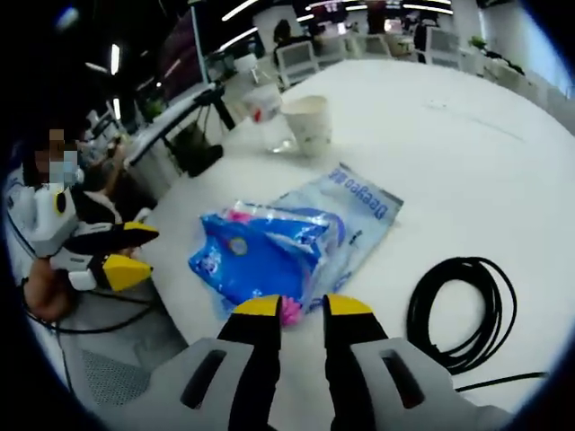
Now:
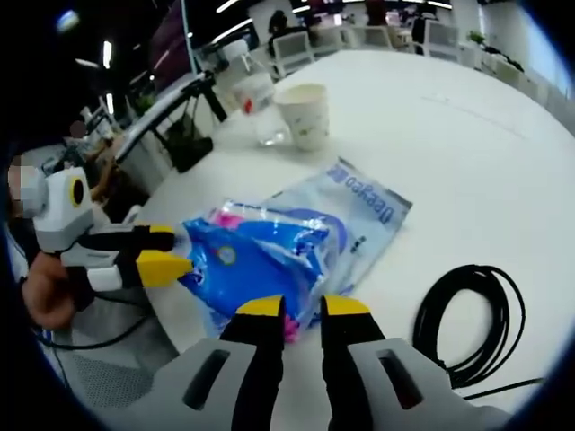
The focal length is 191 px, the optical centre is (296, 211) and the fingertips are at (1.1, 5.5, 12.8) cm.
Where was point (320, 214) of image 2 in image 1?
[321, 211]
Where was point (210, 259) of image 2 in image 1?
[223, 250]
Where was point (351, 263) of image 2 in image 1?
[349, 254]
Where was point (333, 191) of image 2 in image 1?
[334, 192]
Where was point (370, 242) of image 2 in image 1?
[366, 236]
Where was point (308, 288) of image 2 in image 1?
[311, 273]
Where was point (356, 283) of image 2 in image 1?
[353, 271]
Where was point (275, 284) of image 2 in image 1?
[281, 270]
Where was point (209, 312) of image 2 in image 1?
[220, 298]
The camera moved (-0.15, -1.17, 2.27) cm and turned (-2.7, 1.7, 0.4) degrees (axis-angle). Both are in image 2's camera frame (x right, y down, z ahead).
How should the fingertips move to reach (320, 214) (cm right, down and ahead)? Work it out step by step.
Same point in image 1: (321, 211)
Lens distortion: small
With the camera's turn undone = (321, 211) rotated by (2.7, -1.7, -0.4) degrees = (315, 202)
Disparity in y = 202 - 214 = -12 px
Pixels from centre = 202 - 211 = -9 px
Depth = (focal length · move down - pixels from centre · move ahead) / disparity = (191 · (-1.17) - (-9) · 2.27) / (-12) = (-223.47 - (-20.43)) / (-12) = -203.04 / (-12) = 16.9 cm
Right of the camera = (x - centre x) · depth / focal length = (320 - 296) · 16.9 / 191 = 2.1 cm
Down from the camera = (y - centre y) · depth / focal length = (214 - 211) · 16.9 / 191 = 0.3 cm
From the fingertips = (right, down, depth) - fingertips = (2.1, 0.3, 16.9) - (1.1, 5.5, 12.8) = (1.0, -5.2, 4.1) cm
Between the fingers? no
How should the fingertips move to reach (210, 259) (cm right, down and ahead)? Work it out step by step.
Same point in image 1: (223, 250)
Lens distortion: too large to triangulate
Estimated depth ≈ 14.9 cm
Right of the camera ≈ -7.4 cm
Down from the camera ≈ 4.1 cm
From the fingertips = (right, down, depth) - fingertips = (-7.4, 4.1, 14.9) - (1.1, 5.5, 12.8) = (-8.5, -1.4, 2.1) cm
Between the fingers? no
